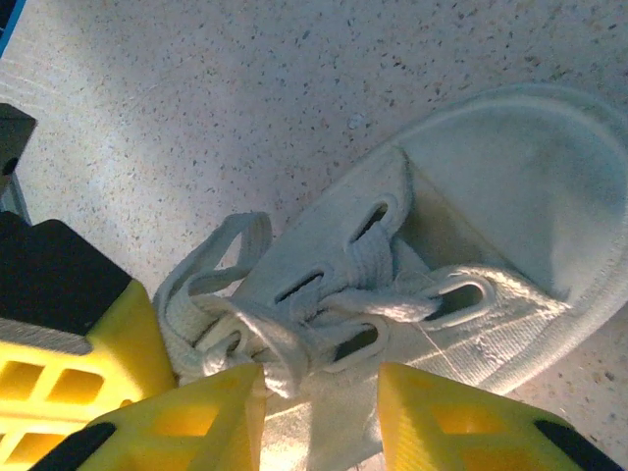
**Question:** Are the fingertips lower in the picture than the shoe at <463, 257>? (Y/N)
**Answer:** Y.

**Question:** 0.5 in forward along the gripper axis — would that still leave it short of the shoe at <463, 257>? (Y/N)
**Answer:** Y.

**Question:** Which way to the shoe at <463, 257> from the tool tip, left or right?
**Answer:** The shoe at <463, 257>? right.

